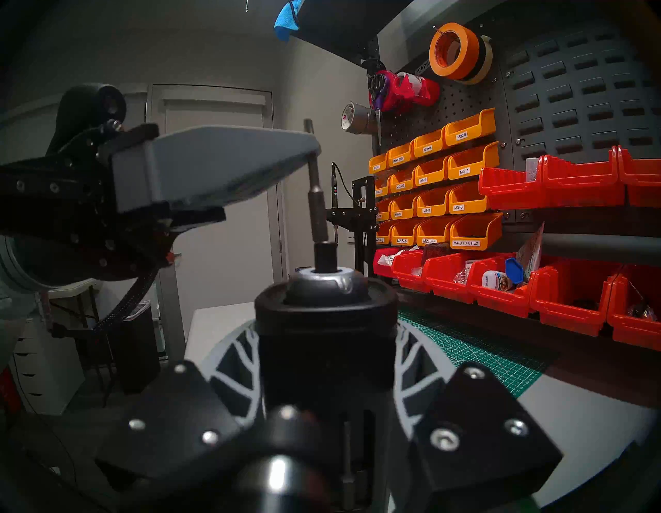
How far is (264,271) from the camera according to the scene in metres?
2.333

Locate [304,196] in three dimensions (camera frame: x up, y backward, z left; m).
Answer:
(0.428, -1.841, 0.160)

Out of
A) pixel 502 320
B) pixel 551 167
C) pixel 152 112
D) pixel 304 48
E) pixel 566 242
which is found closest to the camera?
pixel 551 167

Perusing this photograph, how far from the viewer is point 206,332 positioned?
0.567 m

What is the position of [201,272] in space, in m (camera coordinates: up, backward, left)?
(-0.154, -2.107, 1.083)

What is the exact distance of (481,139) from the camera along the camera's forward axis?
1.668 ft

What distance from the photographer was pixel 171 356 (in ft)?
6.707

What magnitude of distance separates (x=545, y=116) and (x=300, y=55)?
6.234 feet

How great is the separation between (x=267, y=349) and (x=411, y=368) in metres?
0.052

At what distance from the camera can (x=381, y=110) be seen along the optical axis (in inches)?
26.89

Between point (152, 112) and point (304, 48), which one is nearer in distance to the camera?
point (304, 48)

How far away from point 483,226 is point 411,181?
21.7 cm

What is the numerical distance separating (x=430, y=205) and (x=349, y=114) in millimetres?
379

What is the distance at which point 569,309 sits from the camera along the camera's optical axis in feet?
0.859

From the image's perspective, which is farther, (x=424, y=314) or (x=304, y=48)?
(x=304, y=48)

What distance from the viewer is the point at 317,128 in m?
1.546

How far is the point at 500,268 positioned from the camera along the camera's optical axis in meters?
0.417
